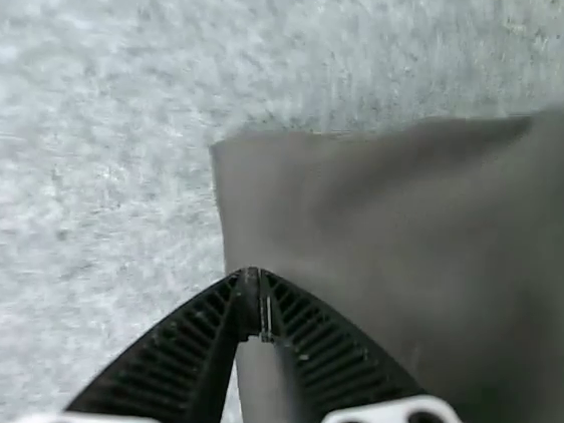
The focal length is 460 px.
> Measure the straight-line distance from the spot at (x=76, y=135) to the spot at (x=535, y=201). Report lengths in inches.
6.3 inches
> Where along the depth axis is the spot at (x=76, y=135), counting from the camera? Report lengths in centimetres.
16.1 centimetres
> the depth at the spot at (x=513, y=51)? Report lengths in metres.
0.158 metres
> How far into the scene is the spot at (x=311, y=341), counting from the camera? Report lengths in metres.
0.099 metres
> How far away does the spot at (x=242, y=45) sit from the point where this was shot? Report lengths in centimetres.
15.6 centimetres
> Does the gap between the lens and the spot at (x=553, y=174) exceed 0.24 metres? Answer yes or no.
No
